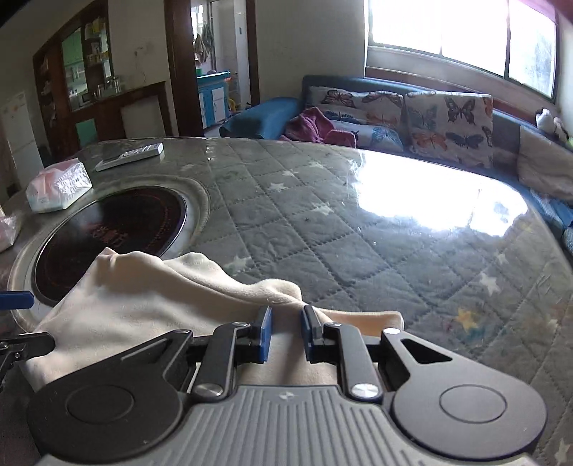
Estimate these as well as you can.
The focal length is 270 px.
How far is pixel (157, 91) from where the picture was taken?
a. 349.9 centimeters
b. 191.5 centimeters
b

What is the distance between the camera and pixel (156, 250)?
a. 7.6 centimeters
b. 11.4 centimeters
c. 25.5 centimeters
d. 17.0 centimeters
c

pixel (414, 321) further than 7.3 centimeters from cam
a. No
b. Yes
b

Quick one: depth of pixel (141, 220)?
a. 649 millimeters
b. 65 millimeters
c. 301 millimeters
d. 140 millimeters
c

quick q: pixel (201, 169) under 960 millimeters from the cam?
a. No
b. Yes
b

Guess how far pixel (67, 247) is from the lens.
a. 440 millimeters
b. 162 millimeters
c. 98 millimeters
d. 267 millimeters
d

